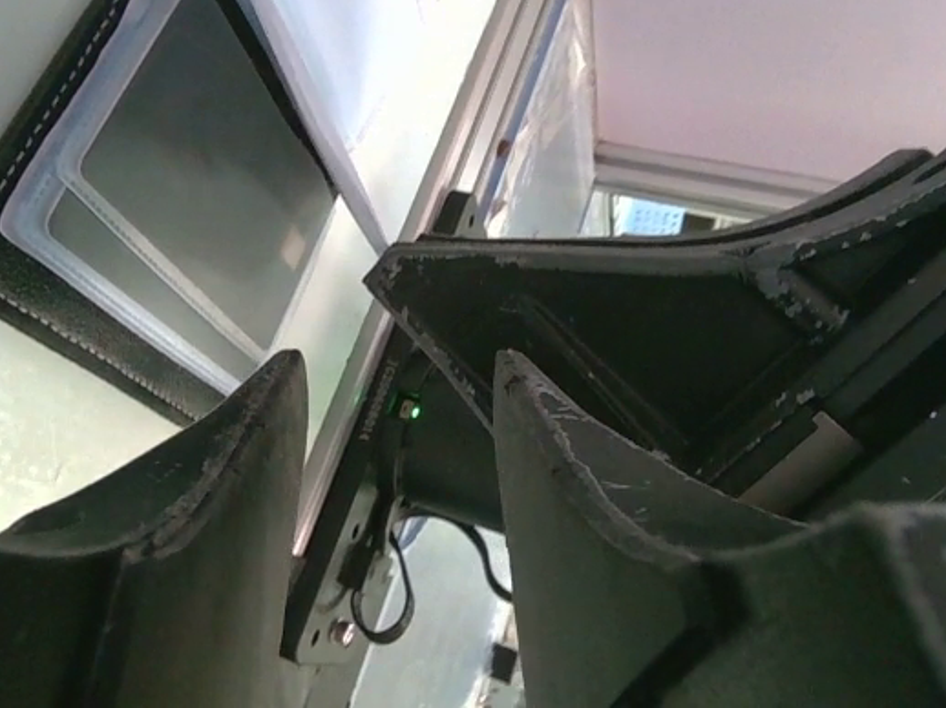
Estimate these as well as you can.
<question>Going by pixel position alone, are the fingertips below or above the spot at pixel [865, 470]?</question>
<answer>above</answer>
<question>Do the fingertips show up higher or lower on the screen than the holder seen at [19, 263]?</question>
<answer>lower</answer>
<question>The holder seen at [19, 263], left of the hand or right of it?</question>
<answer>left</answer>
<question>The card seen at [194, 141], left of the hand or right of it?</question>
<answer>left</answer>
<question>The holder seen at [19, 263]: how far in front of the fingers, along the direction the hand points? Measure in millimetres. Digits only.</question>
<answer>9</answer>
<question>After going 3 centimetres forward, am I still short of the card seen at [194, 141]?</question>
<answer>yep</answer>
